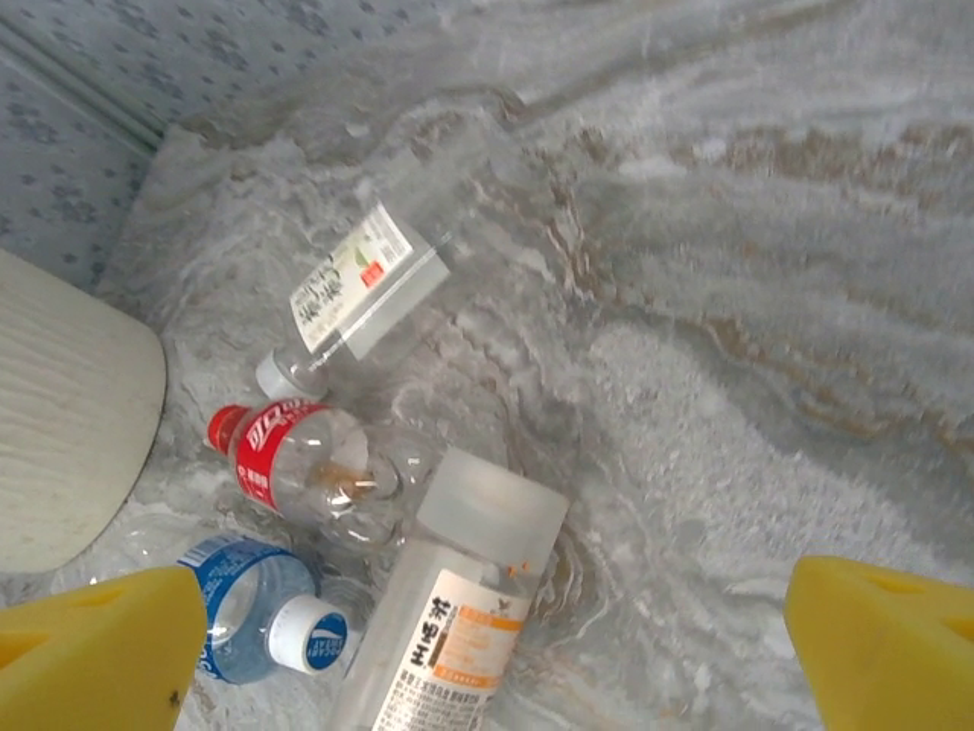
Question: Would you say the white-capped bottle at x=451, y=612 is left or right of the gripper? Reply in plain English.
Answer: For alignment with the white-capped bottle at x=451, y=612, the direction of travel is left.

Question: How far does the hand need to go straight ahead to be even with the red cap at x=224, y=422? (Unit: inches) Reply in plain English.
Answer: Measured along the approach axis, the fingertips are short of the red cap at x=224, y=422 by 8.9 inches.

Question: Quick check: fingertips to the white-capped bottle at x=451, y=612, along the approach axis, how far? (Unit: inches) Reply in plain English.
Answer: The fingertips would draw level with the white-capped bottle at x=451, y=612 after a forward move of 3.5 inches.

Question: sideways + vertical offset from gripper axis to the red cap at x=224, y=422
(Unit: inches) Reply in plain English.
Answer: In the tool frame, pointing the fingers straight at the red cap at x=224, y=422 calls for a shift of 6.0 inches to the left and 4.1 inches down.

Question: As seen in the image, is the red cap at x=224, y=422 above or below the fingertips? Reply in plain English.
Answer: The red cap at x=224, y=422 appears above the fingertips in the image.

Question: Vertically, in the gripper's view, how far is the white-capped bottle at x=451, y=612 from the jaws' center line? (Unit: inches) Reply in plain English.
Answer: The vertical component of the white-capped bottle at x=451, y=612's offset from the gripper axis, in the wrist image, is 4.1 inches down.

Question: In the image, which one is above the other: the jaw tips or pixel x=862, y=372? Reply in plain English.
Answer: Pixel x=862, y=372 appears above the jaw tips in the image.

